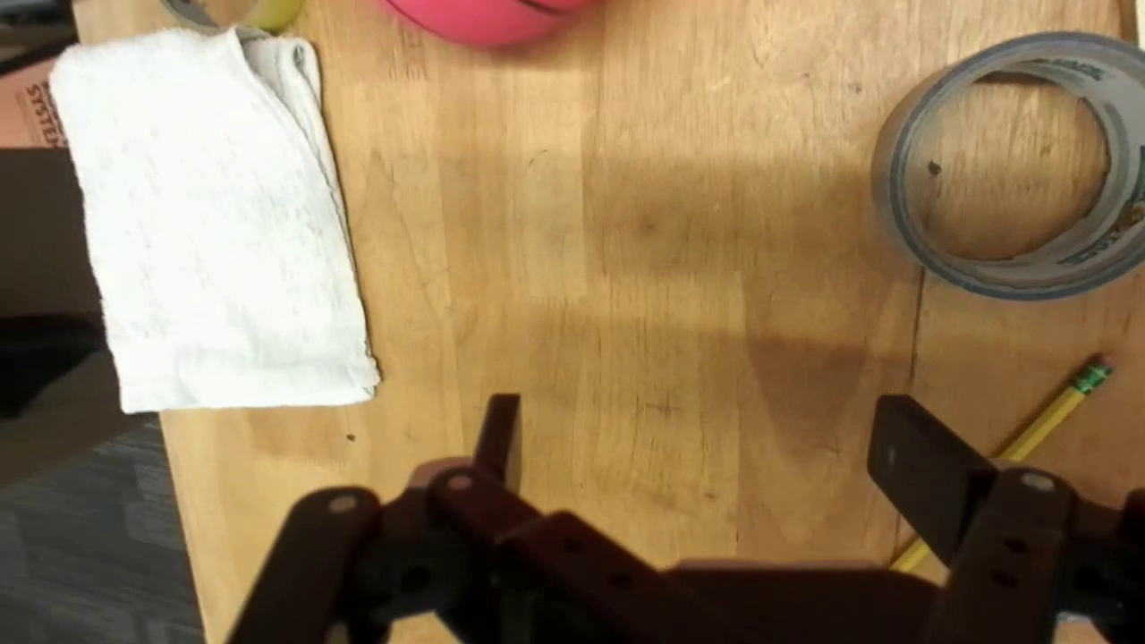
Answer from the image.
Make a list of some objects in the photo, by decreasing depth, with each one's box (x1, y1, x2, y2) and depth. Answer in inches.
1. orange cardboard box: [0, 56, 67, 149], 26.8 in
2. white cloth: [50, 30, 379, 412], 14.6 in
3. yellow pencil: [890, 355, 1114, 572], 10.6 in
4. gray duct tape roll: [872, 32, 1145, 301], 9.6 in

